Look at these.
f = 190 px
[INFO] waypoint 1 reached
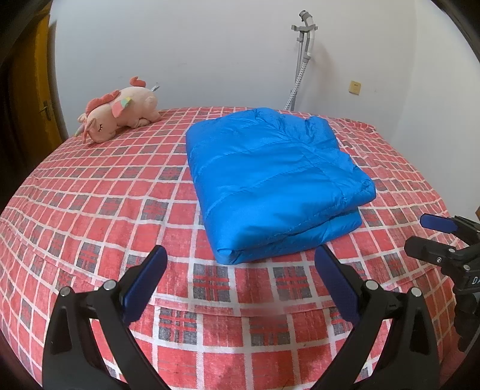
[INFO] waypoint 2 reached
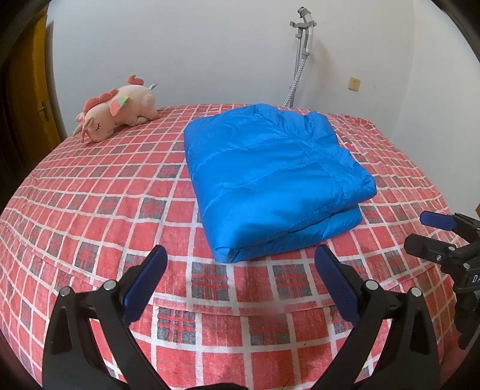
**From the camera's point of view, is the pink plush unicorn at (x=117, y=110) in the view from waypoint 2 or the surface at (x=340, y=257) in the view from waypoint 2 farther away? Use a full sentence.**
The farther one is the pink plush unicorn at (x=117, y=110) in the view from waypoint 2.

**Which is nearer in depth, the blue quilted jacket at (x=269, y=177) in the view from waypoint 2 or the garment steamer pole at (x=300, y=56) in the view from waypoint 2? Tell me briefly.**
The blue quilted jacket is nearer.

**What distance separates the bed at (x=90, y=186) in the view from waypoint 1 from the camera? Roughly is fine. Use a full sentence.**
The bed at (x=90, y=186) in the view from waypoint 1 sits about 30 centimeters away.

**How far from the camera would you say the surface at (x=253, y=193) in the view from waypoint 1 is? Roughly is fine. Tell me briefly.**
Maybe 19 centimeters.

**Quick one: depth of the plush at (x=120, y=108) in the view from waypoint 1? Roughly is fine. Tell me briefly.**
Roughly 44 centimeters from the viewpoint.

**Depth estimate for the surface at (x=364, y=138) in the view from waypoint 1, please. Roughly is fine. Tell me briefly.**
The depth is 58 centimeters.

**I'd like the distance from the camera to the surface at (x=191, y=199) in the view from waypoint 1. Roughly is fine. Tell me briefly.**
29 centimeters, roughly.

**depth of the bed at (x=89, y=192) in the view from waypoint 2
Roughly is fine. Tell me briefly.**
Approximately 28 centimeters.

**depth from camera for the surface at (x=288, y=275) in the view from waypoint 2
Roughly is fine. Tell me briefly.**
The depth is 20 centimeters.

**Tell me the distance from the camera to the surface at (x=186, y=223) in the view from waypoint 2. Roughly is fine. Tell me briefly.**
It's roughly 25 centimeters from the lens.

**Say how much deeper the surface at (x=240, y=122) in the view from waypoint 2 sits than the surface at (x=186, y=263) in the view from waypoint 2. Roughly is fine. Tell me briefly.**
Depth difference is 8 centimeters.

